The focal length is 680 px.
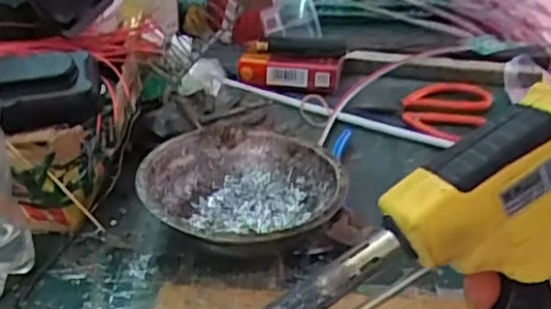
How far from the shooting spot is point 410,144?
0.542 metres

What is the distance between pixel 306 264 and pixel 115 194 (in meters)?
0.148

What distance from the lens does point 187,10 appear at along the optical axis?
2.328 feet

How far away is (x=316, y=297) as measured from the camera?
0.781 feet

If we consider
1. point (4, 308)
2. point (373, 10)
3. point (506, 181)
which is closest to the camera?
point (506, 181)

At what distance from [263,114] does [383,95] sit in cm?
12.5

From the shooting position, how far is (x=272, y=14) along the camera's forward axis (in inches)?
27.19

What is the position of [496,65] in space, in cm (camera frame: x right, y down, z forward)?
(20.5, -8.3, 64.2)

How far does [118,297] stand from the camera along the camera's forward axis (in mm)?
383

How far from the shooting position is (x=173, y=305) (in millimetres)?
376

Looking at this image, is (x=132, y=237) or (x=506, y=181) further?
(x=132, y=237)

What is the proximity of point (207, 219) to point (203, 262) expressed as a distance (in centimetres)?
4.0

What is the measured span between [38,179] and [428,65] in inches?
15.11

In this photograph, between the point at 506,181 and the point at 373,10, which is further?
the point at 373,10

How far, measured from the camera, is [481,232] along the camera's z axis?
0.239 m

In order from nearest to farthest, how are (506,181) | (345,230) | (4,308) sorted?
(506,181) → (4,308) → (345,230)

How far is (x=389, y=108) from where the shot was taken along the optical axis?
1.913ft

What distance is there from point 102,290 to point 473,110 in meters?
0.350

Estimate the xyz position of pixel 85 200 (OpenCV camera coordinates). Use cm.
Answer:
(-12.3, 2.9, 43.1)

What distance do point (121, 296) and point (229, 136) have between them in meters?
0.145

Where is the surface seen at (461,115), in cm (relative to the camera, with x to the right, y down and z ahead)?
(15.4, -3.2, 57.2)

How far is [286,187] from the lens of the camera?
1.529ft

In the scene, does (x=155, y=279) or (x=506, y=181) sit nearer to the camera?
(x=506, y=181)
